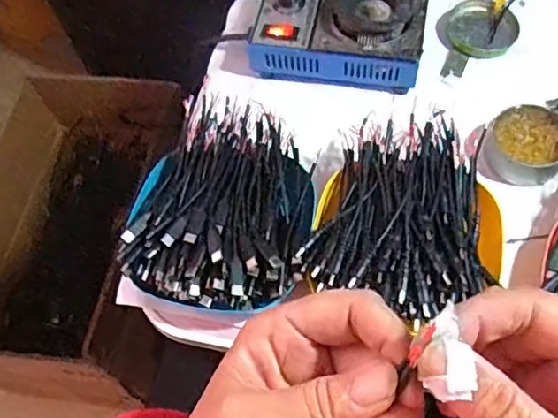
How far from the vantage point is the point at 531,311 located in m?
0.20

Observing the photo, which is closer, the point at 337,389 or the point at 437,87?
the point at 337,389

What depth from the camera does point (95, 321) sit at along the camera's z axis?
2.365 feet

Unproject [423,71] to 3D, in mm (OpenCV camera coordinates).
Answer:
(131, -125, 541)

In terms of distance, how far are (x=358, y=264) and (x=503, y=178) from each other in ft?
0.55

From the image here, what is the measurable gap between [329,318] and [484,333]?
58mm

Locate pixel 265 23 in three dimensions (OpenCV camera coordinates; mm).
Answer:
(-11, -164, 538)

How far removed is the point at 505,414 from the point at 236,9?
0.52m

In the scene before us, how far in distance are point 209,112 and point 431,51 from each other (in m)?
0.22

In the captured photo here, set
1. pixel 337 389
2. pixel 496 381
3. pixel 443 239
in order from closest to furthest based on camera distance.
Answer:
1. pixel 496 381
2. pixel 337 389
3. pixel 443 239

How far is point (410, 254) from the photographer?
39.6cm

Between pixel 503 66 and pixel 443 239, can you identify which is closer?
pixel 443 239

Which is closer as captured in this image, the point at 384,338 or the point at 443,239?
the point at 384,338

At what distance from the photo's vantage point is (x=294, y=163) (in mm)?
467

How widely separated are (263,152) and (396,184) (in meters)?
0.11

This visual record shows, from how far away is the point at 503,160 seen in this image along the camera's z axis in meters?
0.48

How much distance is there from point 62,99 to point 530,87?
0.72 m

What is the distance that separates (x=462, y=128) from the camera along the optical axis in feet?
1.68

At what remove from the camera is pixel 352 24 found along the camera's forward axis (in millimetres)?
515

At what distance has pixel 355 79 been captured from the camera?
1.716 feet

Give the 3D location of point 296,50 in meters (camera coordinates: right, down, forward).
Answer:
(0.016, -0.137, 0.524)

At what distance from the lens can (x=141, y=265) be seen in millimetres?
420

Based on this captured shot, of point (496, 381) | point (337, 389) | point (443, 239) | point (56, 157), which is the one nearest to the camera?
point (496, 381)
